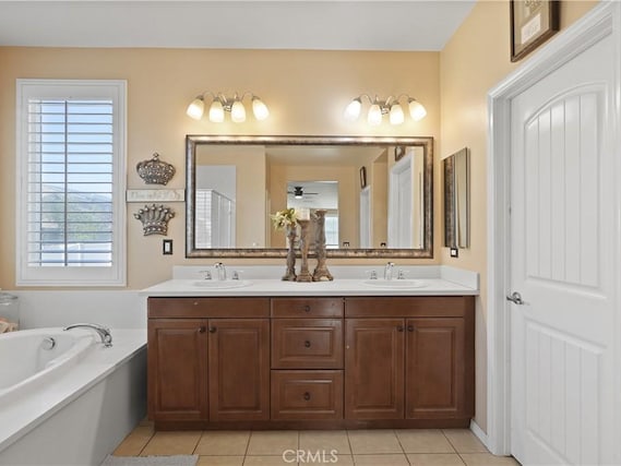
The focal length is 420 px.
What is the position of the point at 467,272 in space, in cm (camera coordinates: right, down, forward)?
(96, 24, 255)

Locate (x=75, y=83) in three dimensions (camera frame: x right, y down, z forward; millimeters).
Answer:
(-1689, -1075, 2966)

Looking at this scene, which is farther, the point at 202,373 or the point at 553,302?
the point at 202,373

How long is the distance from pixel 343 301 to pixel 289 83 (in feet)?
5.39

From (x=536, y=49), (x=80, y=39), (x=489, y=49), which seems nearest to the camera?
(x=536, y=49)

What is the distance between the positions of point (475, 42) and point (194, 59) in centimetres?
190

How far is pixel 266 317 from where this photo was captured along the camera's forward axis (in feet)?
7.99

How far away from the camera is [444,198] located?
9.65ft

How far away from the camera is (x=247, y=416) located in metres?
2.43

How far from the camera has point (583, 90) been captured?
5.35 feet

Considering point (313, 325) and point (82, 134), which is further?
point (82, 134)

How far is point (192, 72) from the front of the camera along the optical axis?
9.86 ft

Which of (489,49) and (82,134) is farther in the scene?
(82,134)

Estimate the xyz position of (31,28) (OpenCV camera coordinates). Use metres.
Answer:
(-1.85, -1.35, 2.73)

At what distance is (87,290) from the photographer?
2.97m

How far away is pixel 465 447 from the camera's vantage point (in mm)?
2313

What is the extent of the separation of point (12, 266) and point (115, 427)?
1503 mm

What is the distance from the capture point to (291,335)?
244cm

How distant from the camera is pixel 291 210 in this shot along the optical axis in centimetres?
294

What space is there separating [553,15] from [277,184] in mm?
1876

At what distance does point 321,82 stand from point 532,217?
5.76ft

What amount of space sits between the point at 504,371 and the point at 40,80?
3567 millimetres

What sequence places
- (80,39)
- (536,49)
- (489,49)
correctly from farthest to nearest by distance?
(80,39) → (489,49) → (536,49)
